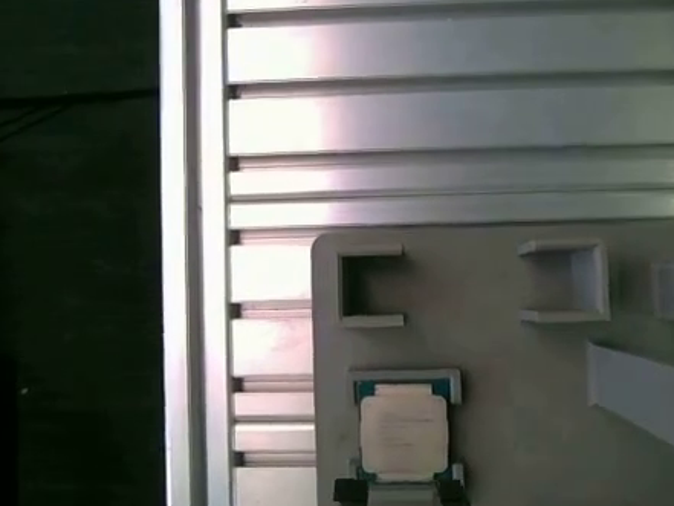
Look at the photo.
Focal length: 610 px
- Let me know the depth of the fixture at (521,381). (Unit: mm) Tell me briefly.
- About 308 mm.
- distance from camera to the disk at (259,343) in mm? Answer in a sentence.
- I can't spot any disk.
- Is the cpu less than 400 mm from the camera? Return a boolean.
- True
- camera to the point at (486,297) distance pls
(Unit: mm) Tell me briefly.
- Estimated at 312 mm.
